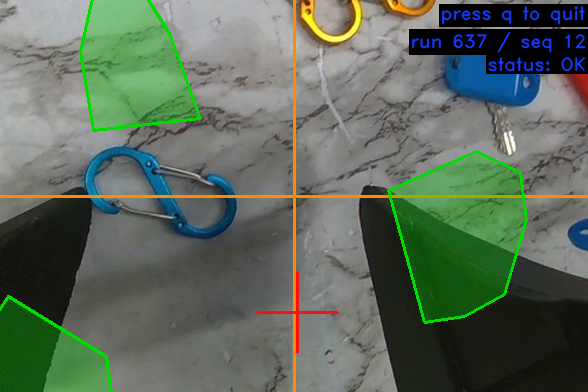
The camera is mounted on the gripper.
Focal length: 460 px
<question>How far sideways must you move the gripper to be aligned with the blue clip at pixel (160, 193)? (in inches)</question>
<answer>Probably 0.9 inches left.</answer>
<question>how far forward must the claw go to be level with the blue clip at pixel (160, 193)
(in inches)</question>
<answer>I'd say 0.2 inches.</answer>
